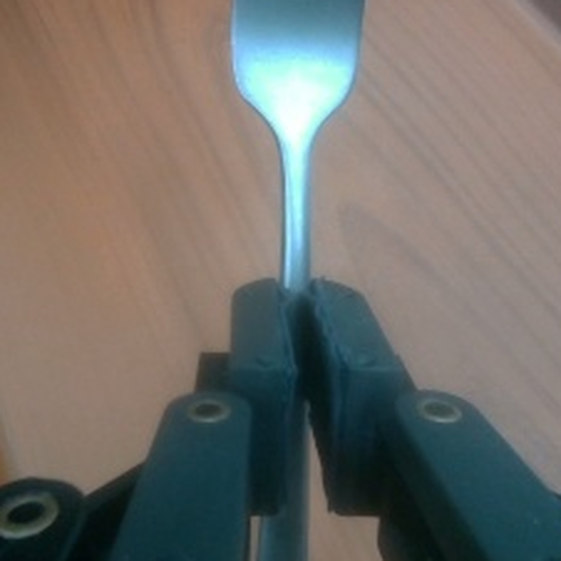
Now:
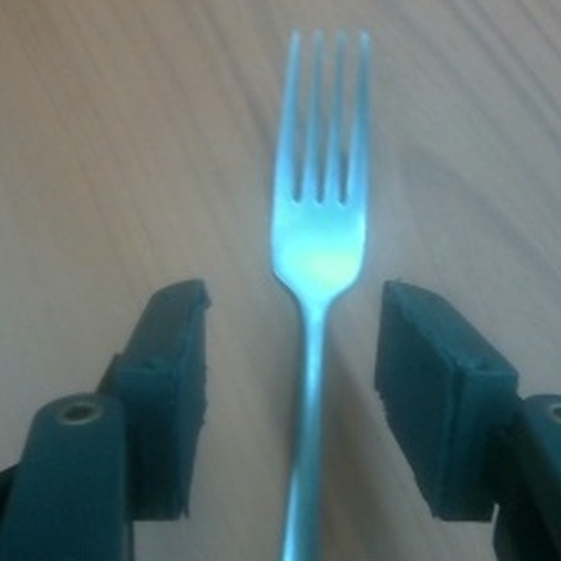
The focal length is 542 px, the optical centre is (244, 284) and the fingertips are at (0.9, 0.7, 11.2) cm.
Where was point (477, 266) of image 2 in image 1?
[398, 289]
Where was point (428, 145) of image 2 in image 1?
[358, 202]
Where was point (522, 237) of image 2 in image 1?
[430, 265]
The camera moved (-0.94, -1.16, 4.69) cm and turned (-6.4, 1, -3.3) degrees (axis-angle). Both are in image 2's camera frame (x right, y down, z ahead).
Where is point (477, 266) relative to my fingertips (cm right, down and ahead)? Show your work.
In image 1: (398, 289)
Lens distortion: small
With the camera's turn undone = (398, 289) rotated by (6.4, -1, 3.3) degrees = (390, 237)
Shift in x = 390 - 477 = -87 px
Pixels from centre = 390 - 244 = 146 px
Depth = (focal length * move right - pixels from centre * move ahead) / shift = (542 * (-0.94) - 146 * 4.69) / (-87) = (-509.48 - 684.74) / (-87) = -1194.22 / (-87) = 13.7 cm
Right of the camera = (x - centre x) * depth / focal length = (477 - 244) * 13.7 / 542 = 5.9 cm
Down from the camera = (y - centre y) * depth / focal length = (266 - 284) * 13.7 / 542 = -0.5 cm
From the fingertips = (right, down, depth) - fingertips = (5.9, -0.5, 13.7) - (0.9, 0.7, 11.2) = (5.0, -1.2, 2.5) cm
Between the fingers? no
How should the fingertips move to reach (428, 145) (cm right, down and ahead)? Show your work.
In image 1: (358, 202)
Lens distortion: small
With the camera's turn undone = (358, 202) rotated by (6.4, -1, 3.3) degrees = (357, 146)
Shift in x = 357 - 428 = -71 px
Pixels from centre = 357 - 244 = 113 px
Depth = (focal length * move right - pixels from centre * move ahead) / shift = (542 * (-0.94) - 113 * 4.69) / (-71) = (-509.48 - 529.97) / (-71) = -1039.45 / (-71) = 14.6 cm
Right of the camera = (x - centre x) * depth / focal length = (428 - 244) * 14.6 / 542 = 5.0 cm
Down from the camera = (y - centre y) * depth / focal length = (145 - 284) * 14.6 / 542 = -3.7 cm
From the fingertips = (right, down, depth) - fingertips = (5.0, -3.7, 14.6) - (0.9, 0.7, 11.2) = (4.1, -4.4, 3.4) cm
Between the fingers? no
